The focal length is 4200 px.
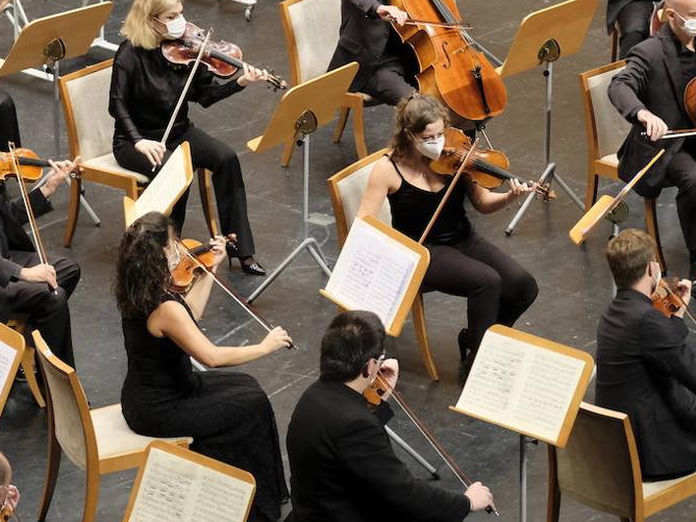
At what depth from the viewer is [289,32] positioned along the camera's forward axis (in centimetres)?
1897

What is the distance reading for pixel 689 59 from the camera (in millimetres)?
17292

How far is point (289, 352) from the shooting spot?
16.4 m

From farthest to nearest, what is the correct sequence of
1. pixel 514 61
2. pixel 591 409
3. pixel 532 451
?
pixel 514 61, pixel 532 451, pixel 591 409

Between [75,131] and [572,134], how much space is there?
3.21 metres

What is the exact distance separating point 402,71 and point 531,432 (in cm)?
643

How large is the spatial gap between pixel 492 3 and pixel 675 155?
5.50 m

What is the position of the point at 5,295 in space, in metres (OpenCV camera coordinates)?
(-1.25, 0.13, 15.34)

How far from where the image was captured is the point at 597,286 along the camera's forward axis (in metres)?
17.3

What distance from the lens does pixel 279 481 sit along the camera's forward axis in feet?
46.8

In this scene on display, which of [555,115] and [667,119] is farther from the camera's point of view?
[555,115]

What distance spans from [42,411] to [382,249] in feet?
5.82

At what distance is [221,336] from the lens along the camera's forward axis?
1673 cm

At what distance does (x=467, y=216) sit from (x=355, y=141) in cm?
259

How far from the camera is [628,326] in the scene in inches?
515

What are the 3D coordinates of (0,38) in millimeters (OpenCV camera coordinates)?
(-1829, -1174, 22170)

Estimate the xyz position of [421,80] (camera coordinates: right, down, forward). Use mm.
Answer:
(327, -802, 18699)

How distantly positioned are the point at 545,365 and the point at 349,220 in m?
3.51

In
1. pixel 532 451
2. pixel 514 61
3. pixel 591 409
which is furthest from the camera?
pixel 514 61

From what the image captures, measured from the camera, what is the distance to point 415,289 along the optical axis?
14.7m

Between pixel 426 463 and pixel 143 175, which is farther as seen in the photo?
pixel 143 175

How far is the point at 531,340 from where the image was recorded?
12.8 m

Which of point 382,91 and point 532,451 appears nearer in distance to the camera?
point 532,451
